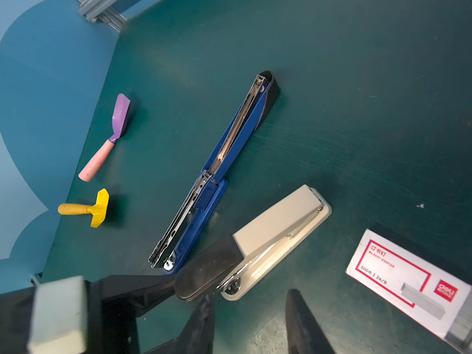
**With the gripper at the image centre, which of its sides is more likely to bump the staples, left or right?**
right

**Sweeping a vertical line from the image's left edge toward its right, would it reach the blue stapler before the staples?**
yes

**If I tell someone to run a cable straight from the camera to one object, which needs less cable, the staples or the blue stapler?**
the staples

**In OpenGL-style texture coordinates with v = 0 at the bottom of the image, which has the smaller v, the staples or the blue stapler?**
the staples

